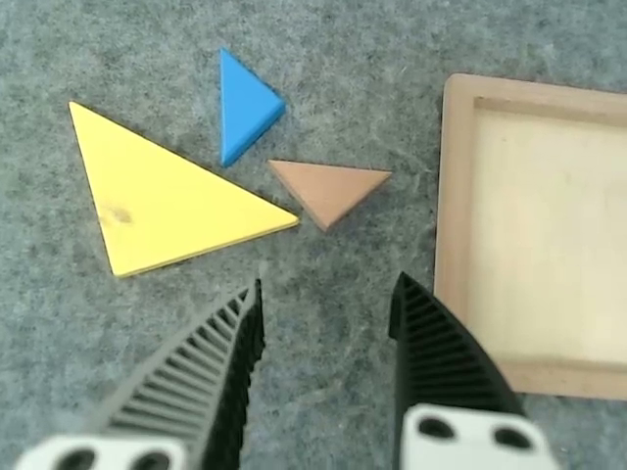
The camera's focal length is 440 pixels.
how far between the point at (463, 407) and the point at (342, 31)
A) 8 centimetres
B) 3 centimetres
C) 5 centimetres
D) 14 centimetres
D)
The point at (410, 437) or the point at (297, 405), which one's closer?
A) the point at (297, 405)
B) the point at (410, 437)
B)
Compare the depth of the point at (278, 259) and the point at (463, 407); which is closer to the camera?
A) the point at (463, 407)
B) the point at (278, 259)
A)
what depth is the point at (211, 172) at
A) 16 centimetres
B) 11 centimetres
A)
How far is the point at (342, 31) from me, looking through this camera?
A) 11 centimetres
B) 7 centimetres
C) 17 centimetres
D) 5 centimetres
C)
